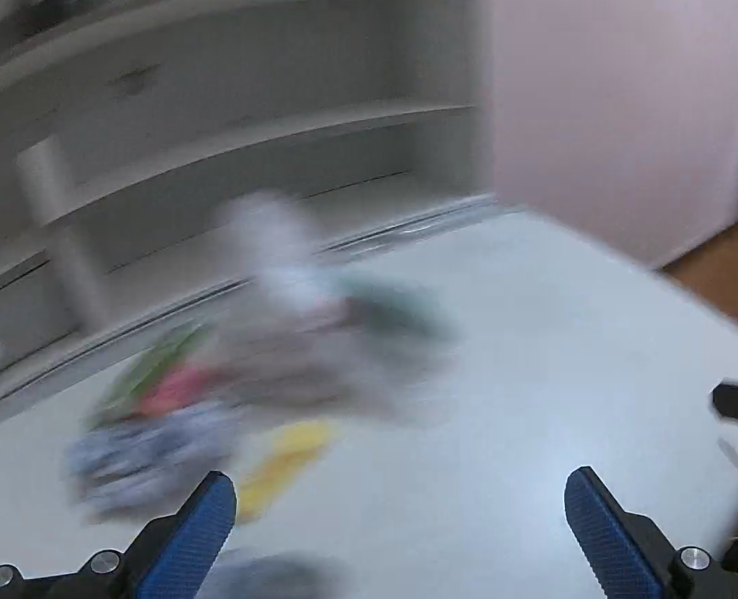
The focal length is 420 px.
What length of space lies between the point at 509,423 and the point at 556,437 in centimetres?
3.0

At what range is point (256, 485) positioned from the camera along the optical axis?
8.12 inches

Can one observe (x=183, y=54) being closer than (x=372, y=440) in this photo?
No

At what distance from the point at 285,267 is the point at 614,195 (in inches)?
43.91

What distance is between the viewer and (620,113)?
882 mm

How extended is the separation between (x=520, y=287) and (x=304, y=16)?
416 millimetres

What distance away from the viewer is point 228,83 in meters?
0.44

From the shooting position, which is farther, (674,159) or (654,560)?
(674,159)

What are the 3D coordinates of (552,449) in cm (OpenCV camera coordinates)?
(10.3, 8.3, 21.1)

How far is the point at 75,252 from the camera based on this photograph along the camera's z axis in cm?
36.6

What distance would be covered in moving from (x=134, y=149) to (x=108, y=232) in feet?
0.34

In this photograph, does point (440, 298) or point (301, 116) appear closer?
point (440, 298)

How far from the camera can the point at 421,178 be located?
59.1 cm

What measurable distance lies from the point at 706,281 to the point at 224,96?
1912 millimetres

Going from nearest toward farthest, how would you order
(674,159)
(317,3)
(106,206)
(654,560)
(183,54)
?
1. (654,560)
2. (106,206)
3. (183,54)
4. (317,3)
5. (674,159)

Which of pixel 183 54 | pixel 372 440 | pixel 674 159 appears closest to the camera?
pixel 372 440

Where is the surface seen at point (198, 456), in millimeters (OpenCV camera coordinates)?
(-92, 81, 201)

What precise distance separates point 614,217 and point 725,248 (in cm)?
131.7

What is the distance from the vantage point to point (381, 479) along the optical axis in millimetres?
209

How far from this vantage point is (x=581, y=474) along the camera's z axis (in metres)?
0.09

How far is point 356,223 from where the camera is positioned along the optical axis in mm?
478

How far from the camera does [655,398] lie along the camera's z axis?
0.750ft

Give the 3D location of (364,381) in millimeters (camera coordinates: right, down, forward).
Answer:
(-3, 53, 272)
